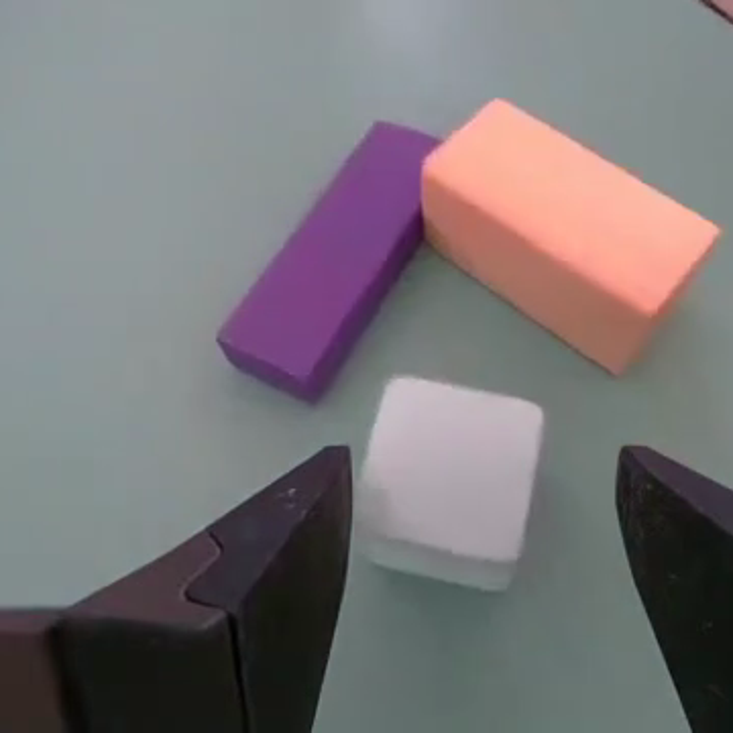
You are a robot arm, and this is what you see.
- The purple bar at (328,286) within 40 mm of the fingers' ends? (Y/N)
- N.
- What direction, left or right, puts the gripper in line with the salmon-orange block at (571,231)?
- Right.
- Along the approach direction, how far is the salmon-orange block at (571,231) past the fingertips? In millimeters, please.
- 42 mm.
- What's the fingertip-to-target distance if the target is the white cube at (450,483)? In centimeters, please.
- 0.6 cm.
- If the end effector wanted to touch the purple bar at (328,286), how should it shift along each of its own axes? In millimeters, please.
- 32 mm left; 23 mm up; 50 mm forward.
